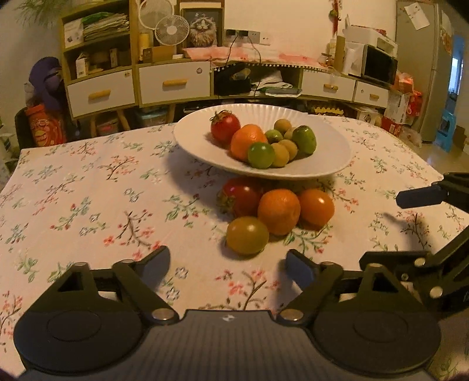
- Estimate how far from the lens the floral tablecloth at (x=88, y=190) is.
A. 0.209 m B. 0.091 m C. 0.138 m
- A. 0.209 m
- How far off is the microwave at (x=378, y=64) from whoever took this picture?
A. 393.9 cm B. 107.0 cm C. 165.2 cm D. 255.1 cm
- B. 107.0 cm
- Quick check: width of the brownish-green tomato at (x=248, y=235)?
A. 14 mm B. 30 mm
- B. 30 mm
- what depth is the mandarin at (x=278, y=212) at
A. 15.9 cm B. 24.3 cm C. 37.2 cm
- A. 15.9 cm
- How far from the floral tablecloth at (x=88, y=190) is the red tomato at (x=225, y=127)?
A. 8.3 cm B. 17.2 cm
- B. 17.2 cm
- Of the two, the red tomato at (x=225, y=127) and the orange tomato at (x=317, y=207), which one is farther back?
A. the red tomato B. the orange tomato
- A. the red tomato
